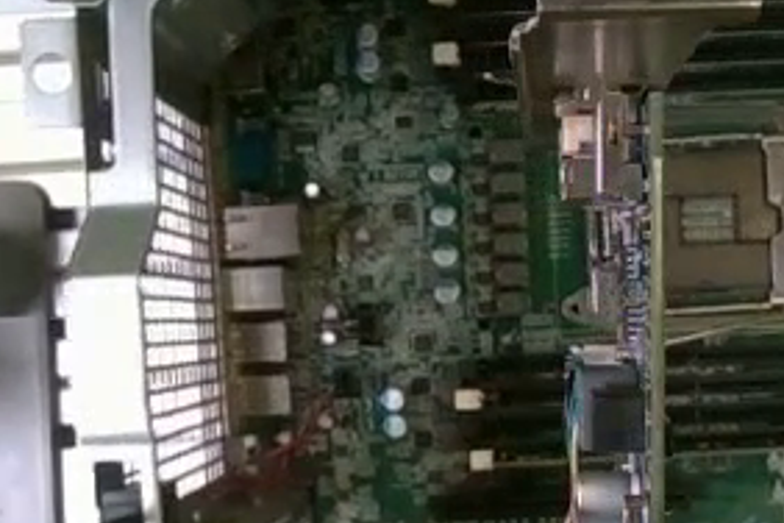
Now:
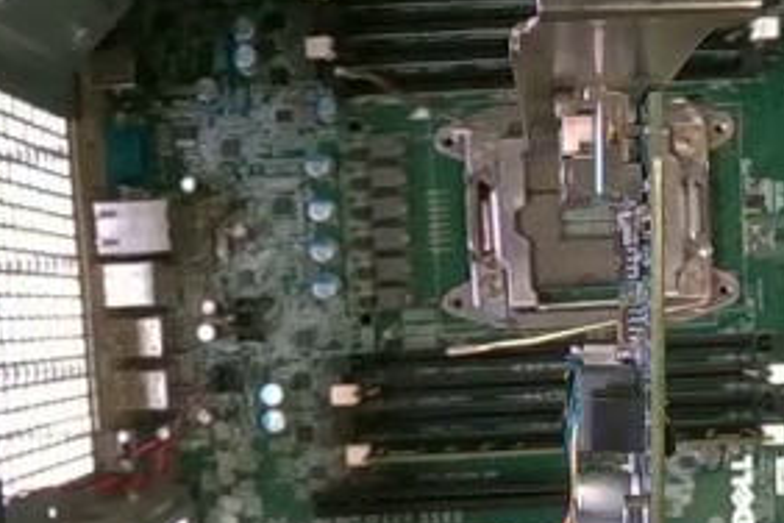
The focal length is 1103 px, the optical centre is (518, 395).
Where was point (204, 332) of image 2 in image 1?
[326, 337]
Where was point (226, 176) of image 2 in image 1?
[346, 182]
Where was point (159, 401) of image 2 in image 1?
[283, 406]
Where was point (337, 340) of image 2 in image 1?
[456, 345]
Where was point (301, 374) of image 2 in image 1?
[420, 379]
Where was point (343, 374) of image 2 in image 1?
[463, 379]
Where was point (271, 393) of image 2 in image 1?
[391, 398]
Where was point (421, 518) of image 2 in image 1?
out of view
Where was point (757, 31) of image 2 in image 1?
out of view
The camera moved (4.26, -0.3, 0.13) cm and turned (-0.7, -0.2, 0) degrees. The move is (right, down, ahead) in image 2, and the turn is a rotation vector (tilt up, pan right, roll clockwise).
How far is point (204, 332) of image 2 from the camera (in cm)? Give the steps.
Match in image 1: (326, 337)
Lens distortion: small
Without the rotation = (326, 337) rotated by (0.7, 0.2, 0) degrees = (330, 324)
Disparity in x = 330 - 204 = 126 px
Pixels from centre = 330 - 518 = -188 px
Depth = (focal length * move right - pixels from centre * move ahead) / disparity = (1103 * 4.26 - (-188) * 0.13) / 126 = (4698.78 - (-24.44)) / 126 = 4723.22 / 126 = 37.5 cm
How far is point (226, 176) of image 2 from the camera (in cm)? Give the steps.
Match in image 1: (346, 182)
Lens distortion: small
Without the rotation = (346, 182) rotated by (0.7, 0.2, 0) degrees = (350, 168)
Disparity in x = 350 - 226 = 124 px
Pixels from centre = 350 - 518 = -168 px
Depth = (focal length * move right - pixels from centre * move ahead) / disparity = (1103 * 4.26 - (-168) * 0.13) / 124 = (4698.78 - (-21.84)) / 124 = 4720.62 / 124 = 38.1 cm
